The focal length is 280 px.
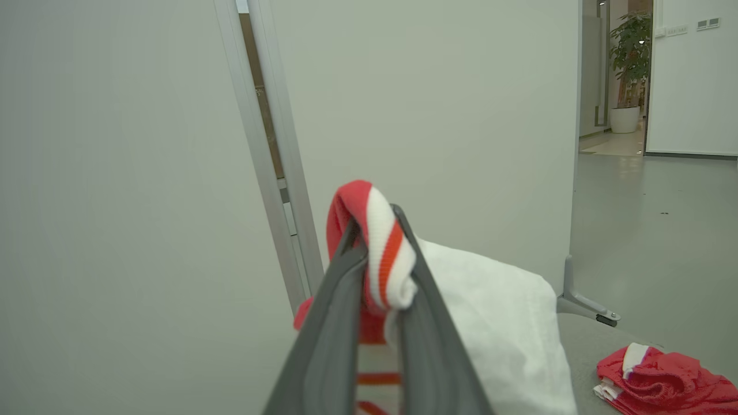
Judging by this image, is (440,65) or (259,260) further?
(440,65)

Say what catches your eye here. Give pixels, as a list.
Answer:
- white sleeve (496, 328)

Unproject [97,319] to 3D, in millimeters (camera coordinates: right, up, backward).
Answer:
(-428, -192, -425)

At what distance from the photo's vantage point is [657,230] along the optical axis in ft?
5.432

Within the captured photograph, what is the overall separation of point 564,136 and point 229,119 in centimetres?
101.3

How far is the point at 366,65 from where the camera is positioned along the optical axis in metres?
0.573

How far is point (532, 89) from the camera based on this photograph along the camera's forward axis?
819 mm

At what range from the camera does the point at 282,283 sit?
564 mm

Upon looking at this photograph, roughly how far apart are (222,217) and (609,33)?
5.036 m

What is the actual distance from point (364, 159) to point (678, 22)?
12.765 feet

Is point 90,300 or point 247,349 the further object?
point 247,349

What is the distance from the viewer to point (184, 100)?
1.443ft

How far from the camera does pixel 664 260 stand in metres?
1.385

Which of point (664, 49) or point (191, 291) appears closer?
point (191, 291)

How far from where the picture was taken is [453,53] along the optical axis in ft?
2.187

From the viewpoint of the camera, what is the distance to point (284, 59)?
50.2cm

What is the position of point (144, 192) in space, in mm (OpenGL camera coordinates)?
(-350, 9, -432)

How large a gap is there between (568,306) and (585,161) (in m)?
2.782
